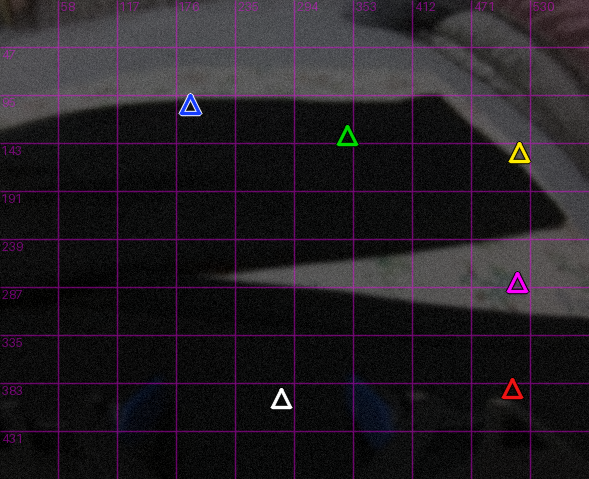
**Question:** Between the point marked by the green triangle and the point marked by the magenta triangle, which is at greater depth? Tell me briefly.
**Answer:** The point marked by the green triangle is the more distant one.

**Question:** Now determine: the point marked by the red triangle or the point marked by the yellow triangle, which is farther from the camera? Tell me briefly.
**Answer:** It's the point marked by the yellow triangle.

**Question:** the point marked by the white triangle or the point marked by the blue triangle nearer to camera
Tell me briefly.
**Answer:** The nearer one is the point marked by the white triangle.

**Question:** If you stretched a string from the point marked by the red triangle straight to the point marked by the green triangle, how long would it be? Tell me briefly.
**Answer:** Straight line: 23.2 cm.

